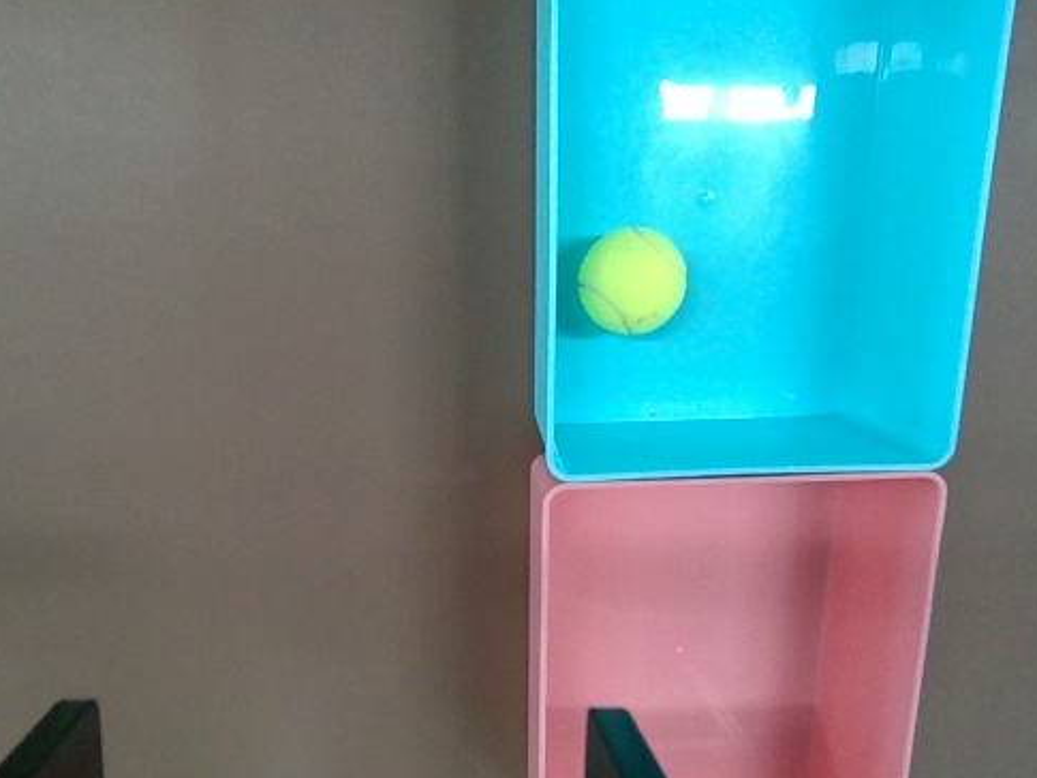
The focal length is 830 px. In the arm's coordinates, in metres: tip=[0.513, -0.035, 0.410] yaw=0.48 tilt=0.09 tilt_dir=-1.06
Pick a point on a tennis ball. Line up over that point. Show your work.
Tennis ball: pixel (636, 266)
Going straight down, the gripper lands at: (381, 390)
Offset right in the image ≈ 0.154 m
Offset up in the image ≈ 0.083 m
Image right, in the arm's axes = (cos(yaw), sin(yaw)) = (cos(0.48), sin(0.48)) = (0.887, 0.462)
Image up, in the arm's axes = (-sin(yaw), cos(yaw)) = (-0.462, 0.887)
Move = offset right * image right + offset up * image up = 0.154 * (0.887, 0.462) + 0.083 * (-0.462, 0.887) = (0.098, 0.145) m
Goal = tip + move = (0.513, -0.035) + (0.098, 0.145) = (0.611, 0.110) m
Distance to move = sqrt(0.098^2 + 0.145^2) = 0.175 m
Lined up already (within 0.02 m)? 0.175 >= 0.02, so no
